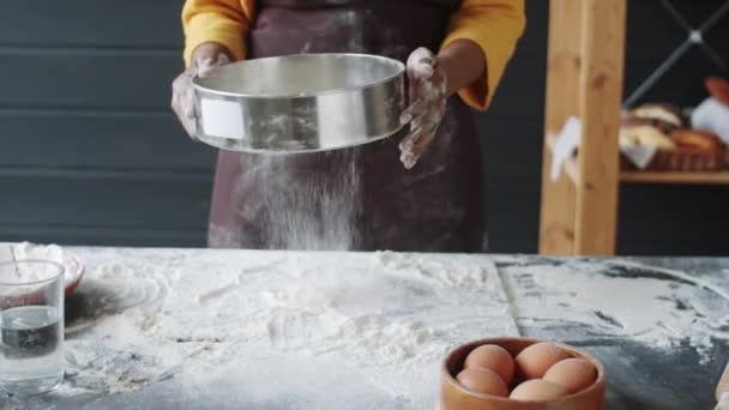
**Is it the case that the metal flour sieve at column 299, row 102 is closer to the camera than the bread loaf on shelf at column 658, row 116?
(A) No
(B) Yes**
B

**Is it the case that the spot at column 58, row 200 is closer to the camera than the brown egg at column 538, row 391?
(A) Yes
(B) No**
B

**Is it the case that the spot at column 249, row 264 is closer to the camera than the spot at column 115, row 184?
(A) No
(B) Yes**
B

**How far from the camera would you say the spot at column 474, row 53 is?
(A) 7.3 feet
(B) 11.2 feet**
A

